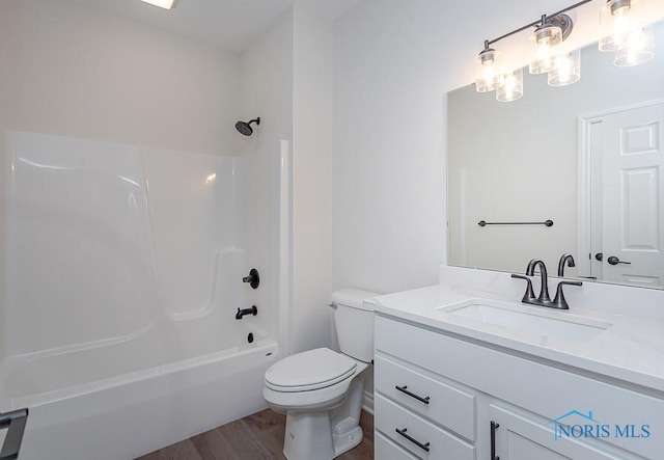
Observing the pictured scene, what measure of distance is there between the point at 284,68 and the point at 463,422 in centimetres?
216

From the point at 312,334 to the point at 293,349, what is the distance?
6.7 inches

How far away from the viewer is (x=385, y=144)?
1939mm

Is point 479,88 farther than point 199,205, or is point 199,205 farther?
point 199,205

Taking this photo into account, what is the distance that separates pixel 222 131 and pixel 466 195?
81.0 inches

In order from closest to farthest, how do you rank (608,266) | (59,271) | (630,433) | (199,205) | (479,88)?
(630,433) → (608,266) → (479,88) → (59,271) → (199,205)

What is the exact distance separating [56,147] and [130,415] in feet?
5.24

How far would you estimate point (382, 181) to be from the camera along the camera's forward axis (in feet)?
6.43

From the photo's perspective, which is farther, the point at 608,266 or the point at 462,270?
the point at 462,270

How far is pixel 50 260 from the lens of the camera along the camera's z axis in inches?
76.5

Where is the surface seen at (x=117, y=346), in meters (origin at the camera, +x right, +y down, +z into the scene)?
(-1.32, 0.72, 2.06)

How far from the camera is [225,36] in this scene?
99.2 inches

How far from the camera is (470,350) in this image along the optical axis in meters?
0.97

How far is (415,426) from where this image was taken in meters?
1.13

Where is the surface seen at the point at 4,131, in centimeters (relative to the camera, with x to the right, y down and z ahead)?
(-184, -55, 188)

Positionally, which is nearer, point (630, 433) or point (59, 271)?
point (630, 433)

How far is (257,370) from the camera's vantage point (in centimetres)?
200

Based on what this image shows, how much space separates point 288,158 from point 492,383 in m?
1.67

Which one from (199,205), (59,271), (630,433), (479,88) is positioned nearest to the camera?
(630,433)

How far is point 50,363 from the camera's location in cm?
186

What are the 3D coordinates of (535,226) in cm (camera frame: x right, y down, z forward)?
(82, -1, 133)

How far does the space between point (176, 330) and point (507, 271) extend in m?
2.07

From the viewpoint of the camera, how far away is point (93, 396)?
1.49 m
